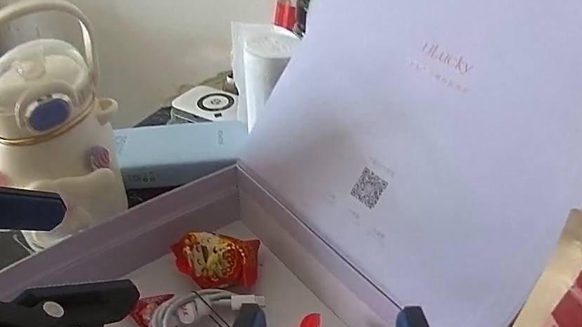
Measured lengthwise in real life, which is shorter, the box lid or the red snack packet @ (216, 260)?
red snack packet
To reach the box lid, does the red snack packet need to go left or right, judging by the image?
right
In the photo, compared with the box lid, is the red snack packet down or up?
down
